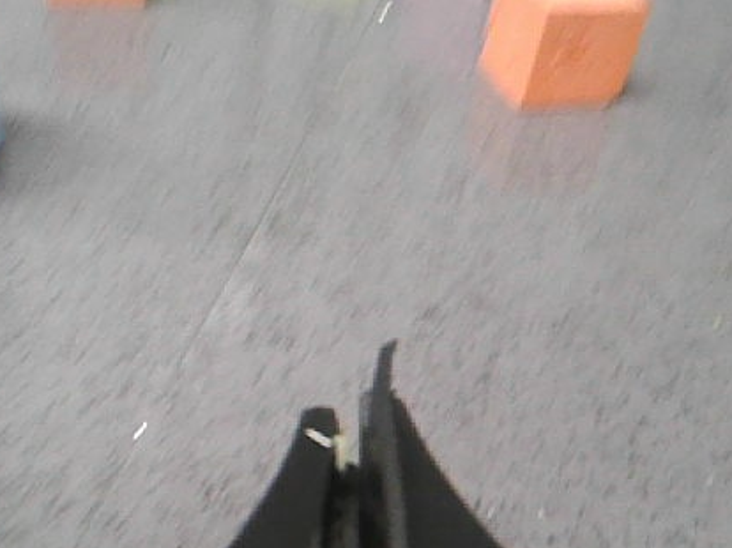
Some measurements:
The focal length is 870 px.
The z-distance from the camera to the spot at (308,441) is 10 cm.
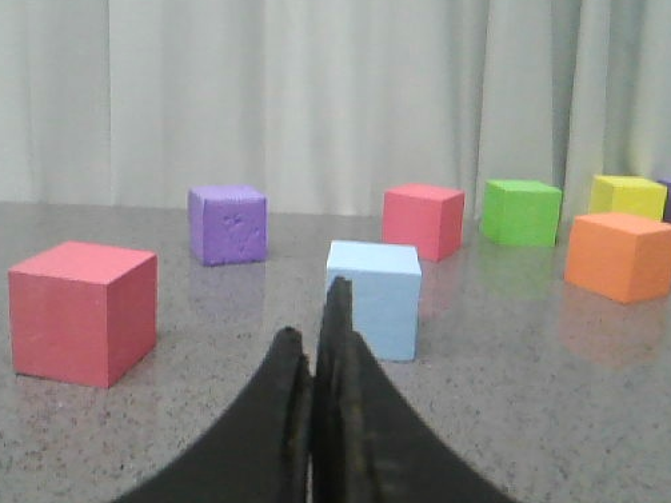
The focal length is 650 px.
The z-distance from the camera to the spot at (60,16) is 73 cm.
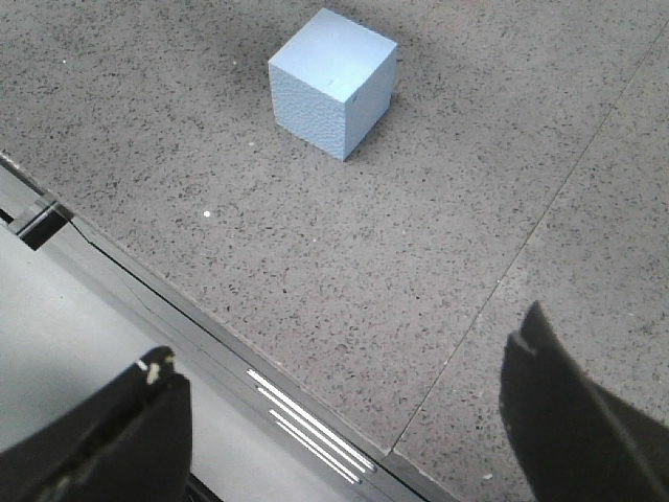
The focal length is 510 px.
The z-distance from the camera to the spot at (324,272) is 32 cm.
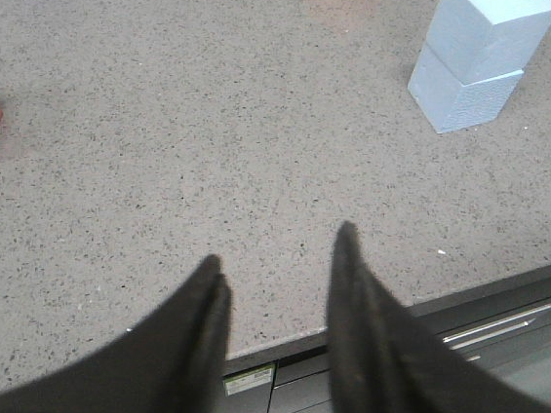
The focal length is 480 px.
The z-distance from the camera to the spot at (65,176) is 38 cm.
